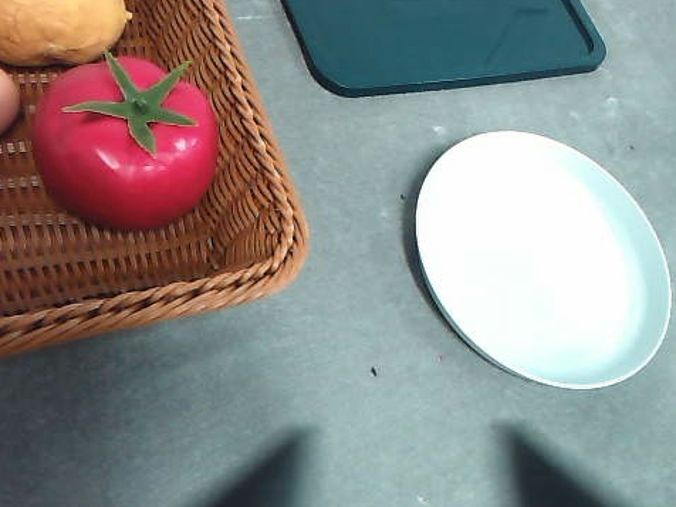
For the TCP to reach the tomato at (127, 139), what translation is needed in the TCP frame?

122 mm left / 32 mm up / 180 mm forward.

By how much, and which way, is the brown wicker basket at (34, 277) off to the side of the gripper?

179 mm left.

Report the distance the brown wicker basket lies ahead of the fingertips along the gripper's heading.

Around 187 mm.

